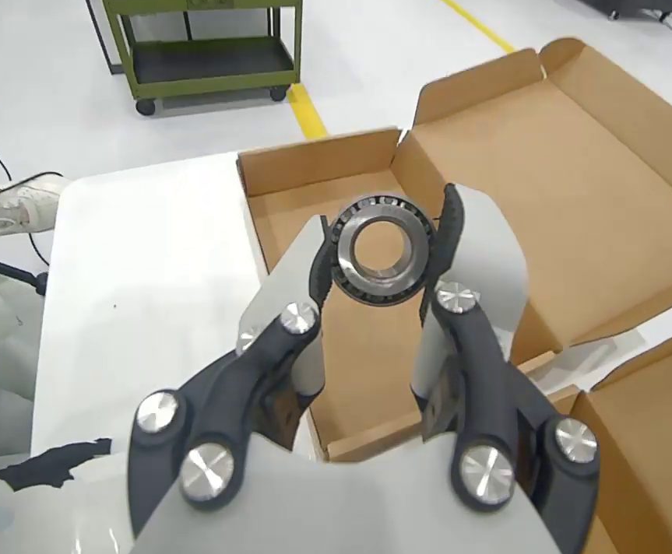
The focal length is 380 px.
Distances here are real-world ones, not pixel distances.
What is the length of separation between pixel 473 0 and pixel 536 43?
0.592 meters

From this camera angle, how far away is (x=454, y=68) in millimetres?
1644

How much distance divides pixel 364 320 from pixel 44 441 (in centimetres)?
28.8

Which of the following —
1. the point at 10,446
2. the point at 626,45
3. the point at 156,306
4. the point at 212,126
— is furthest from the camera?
the point at 626,45

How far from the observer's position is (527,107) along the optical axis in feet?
1.342

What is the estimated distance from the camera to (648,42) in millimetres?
1938

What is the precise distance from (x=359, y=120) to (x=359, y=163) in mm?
1061

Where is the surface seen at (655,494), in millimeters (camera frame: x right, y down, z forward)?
(221, 154, 251)

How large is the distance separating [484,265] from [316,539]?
68mm

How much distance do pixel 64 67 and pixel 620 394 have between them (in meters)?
2.140

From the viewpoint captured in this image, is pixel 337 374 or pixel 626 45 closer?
pixel 337 374

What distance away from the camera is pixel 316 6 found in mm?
1889

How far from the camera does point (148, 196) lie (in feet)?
1.524

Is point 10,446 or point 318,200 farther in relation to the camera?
point 10,446

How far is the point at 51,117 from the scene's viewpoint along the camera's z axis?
136.3 cm

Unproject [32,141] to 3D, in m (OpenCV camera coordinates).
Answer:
(-1.092, -0.479, 1.296)

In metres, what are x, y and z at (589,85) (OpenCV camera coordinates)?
(0.298, -0.223, 0.380)

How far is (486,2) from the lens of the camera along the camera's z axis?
2055 millimetres

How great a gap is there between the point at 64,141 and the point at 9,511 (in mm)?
1455

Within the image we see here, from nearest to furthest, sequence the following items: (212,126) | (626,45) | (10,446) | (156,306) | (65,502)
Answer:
(65,502)
(156,306)
(10,446)
(212,126)
(626,45)

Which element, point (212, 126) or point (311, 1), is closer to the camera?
point (212, 126)

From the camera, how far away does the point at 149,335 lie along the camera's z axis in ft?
1.247

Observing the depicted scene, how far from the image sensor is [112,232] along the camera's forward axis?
0.437 metres
